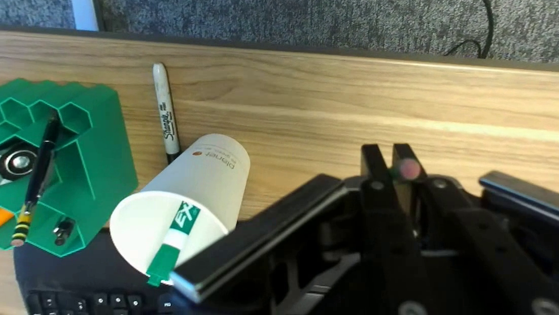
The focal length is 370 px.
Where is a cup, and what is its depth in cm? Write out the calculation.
Pixel: (204, 178)
Edge pixels: (123, 257), (248, 157)
Apparent span = sqrt((248 - 123)^2 + (257 - 157)^2) = 160 px
True span: about 12.7 cm
Depth = focal length * true span / apparent span = 370 * 12.7 / 160 = 29.4 cm
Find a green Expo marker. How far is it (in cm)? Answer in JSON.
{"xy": [163, 263], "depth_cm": 27.5}
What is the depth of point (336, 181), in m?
0.127
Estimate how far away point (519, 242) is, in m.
0.112
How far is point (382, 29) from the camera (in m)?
1.057
